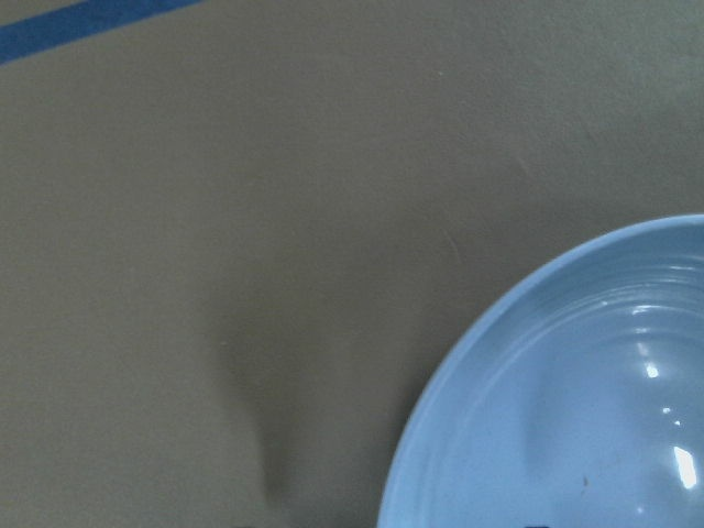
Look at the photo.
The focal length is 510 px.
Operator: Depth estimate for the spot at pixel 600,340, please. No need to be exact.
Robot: Roughly 0.16 m.
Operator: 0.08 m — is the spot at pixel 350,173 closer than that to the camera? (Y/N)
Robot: N.
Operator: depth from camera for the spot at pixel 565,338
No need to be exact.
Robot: Roughly 0.16 m.
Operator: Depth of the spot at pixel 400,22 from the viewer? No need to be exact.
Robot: Roughly 0.16 m.
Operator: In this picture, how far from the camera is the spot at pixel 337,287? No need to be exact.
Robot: Roughly 0.16 m.
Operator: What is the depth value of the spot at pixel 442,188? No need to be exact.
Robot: Roughly 0.16 m.
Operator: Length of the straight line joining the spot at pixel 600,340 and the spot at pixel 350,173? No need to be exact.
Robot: Roughly 0.09 m.
